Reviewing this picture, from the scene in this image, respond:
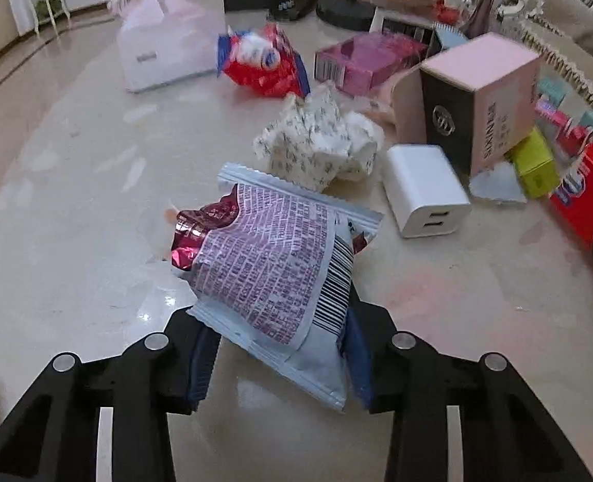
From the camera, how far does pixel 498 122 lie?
14.8cm

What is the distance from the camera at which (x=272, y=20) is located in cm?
34.5

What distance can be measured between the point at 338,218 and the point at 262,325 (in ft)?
0.145

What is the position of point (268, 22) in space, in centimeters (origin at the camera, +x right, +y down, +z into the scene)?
(-3.4, -28.4, 34.2)

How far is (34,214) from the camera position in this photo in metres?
0.153

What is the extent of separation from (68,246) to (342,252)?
147mm

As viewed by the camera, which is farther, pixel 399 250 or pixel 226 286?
pixel 399 250

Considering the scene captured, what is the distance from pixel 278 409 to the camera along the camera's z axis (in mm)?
113

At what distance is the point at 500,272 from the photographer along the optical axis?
0.152 meters

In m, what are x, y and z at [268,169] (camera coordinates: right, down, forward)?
(-0.014, -0.037, 0.160)

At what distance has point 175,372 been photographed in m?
0.070

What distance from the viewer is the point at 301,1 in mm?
369

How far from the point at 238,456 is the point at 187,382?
0.059m

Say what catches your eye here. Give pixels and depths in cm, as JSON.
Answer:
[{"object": "red-blue snack bag", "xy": [264, 60], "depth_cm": 21.0}, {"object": "white charger", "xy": [426, 188], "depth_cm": 14.8}, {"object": "pink box", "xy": [486, 99], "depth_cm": 13.2}, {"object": "crumpled patterned paper", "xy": [315, 139], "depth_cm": 14.2}, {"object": "pale snack wrapper", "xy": [279, 263], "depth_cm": 9.2}]

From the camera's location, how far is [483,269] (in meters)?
0.153

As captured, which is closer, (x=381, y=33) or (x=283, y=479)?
(x=283, y=479)

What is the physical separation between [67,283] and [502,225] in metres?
0.254

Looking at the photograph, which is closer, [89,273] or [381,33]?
[89,273]
